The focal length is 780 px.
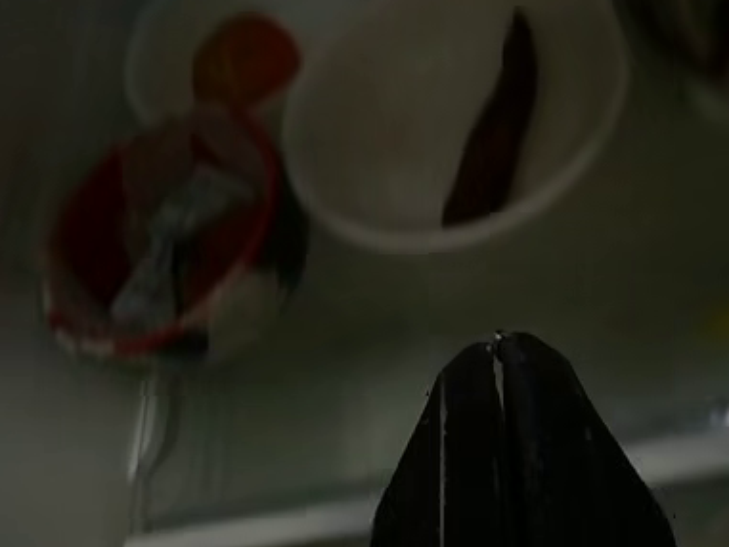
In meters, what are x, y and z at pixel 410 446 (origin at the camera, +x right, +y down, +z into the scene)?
(0.005, 0.018, 0.084)

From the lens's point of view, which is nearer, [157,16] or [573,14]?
[573,14]

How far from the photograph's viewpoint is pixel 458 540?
0.232 feet

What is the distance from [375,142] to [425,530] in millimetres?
284

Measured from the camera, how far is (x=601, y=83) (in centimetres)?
29.2

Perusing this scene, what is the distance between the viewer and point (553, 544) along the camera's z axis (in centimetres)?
6.9

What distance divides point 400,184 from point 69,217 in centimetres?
15.4

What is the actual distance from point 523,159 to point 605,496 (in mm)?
257

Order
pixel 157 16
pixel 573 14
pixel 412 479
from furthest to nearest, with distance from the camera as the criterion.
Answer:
pixel 157 16 > pixel 573 14 > pixel 412 479

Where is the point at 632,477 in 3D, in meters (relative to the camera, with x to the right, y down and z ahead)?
(0.027, 0.020, 0.077)

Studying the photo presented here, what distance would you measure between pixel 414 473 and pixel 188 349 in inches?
10.20

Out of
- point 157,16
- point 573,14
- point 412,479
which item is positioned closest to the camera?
point 412,479

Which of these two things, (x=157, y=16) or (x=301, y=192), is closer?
(x=301, y=192)

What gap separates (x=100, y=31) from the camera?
16.19 inches

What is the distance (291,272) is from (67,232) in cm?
10.7

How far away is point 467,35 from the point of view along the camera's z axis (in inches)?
13.90

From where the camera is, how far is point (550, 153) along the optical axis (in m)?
0.31

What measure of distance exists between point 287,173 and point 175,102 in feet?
0.39

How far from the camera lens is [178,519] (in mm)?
360

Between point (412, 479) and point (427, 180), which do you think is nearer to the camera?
point (412, 479)

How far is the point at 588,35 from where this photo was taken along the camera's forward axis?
0.30 m

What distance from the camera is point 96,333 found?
1.126ft

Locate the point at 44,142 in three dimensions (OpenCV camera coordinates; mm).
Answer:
(-150, -62, 374)
